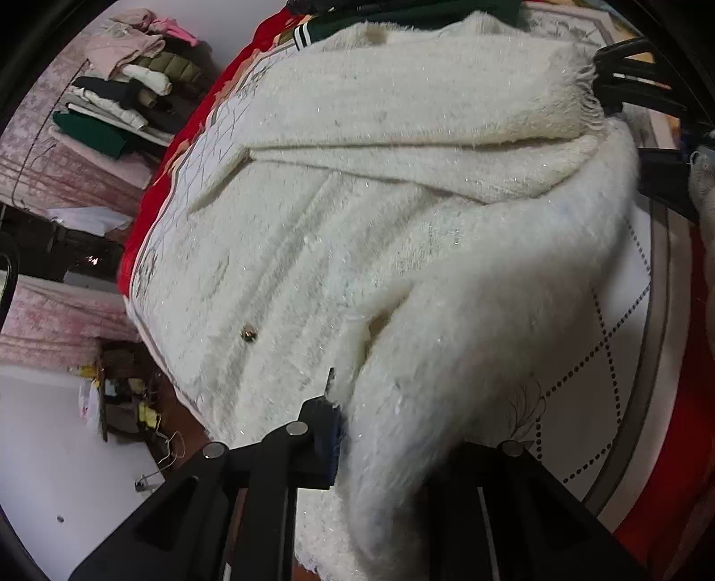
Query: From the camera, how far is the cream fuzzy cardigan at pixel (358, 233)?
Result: about 18.4 cm
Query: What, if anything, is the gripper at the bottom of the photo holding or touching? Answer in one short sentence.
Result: It is holding or touching part of a white, fuzzy knit garment.
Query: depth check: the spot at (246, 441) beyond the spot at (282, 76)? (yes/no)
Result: no
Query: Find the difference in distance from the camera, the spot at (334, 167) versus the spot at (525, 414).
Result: about 11.2 cm
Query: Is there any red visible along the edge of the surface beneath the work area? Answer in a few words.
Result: Yes, there is red.
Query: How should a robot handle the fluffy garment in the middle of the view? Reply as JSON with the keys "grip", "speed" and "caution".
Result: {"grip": "gentle but secure pinch on a fold of the fabric", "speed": "slow", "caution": "avoid snagging or pulling the loose fibres"}
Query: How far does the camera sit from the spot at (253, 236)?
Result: about 24.5 cm
